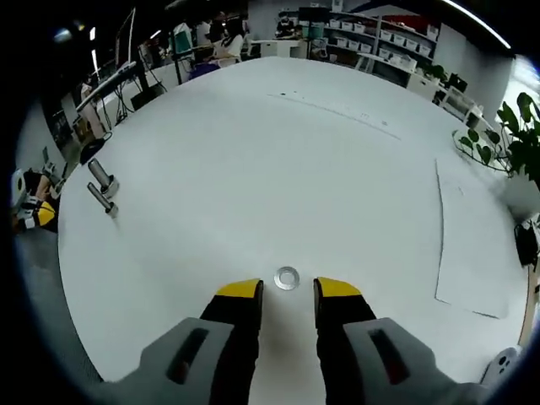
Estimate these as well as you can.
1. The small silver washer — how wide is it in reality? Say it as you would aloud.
two centimetres
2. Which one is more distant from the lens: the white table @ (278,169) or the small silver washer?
the white table
